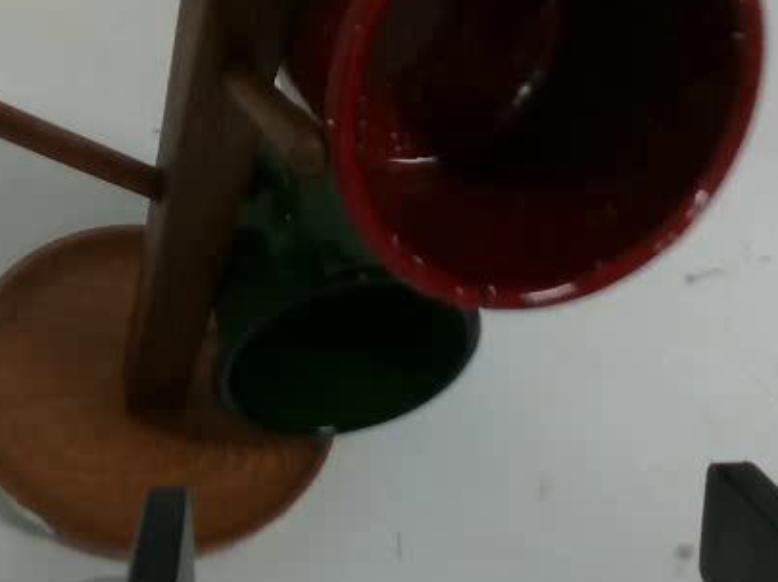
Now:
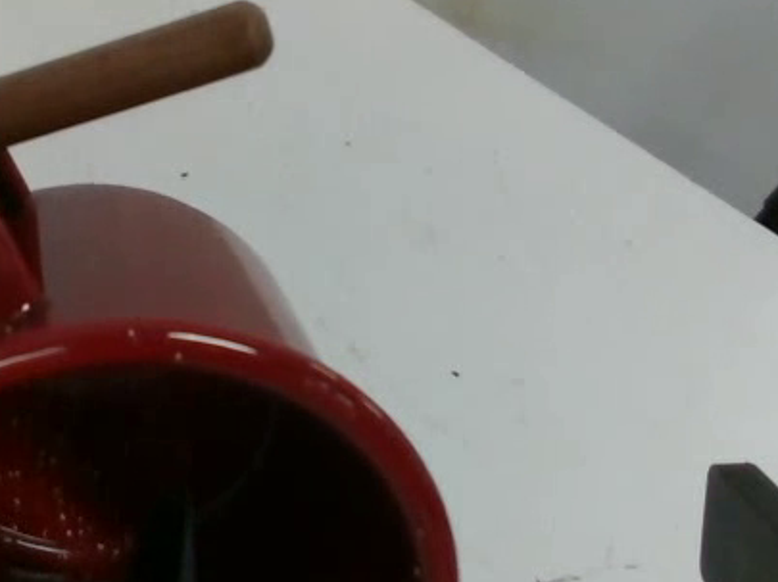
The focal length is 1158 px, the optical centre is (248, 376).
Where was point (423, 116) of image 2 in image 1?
out of view
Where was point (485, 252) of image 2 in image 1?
hidden
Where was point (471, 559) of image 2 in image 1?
hidden
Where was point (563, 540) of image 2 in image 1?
[706, 242]
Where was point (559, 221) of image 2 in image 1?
out of view
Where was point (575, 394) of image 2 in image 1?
hidden
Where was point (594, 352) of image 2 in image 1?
hidden
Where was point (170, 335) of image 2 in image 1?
out of view
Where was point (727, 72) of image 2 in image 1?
out of view
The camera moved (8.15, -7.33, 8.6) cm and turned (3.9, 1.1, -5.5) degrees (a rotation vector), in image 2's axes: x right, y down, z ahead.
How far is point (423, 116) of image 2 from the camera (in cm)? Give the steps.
In image 1: out of view, so can't triangulate
Depth ≈ 60.2 cm
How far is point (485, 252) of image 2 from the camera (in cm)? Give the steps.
In image 1: hidden, so can't triangulate
Depth ≈ 56.2 cm
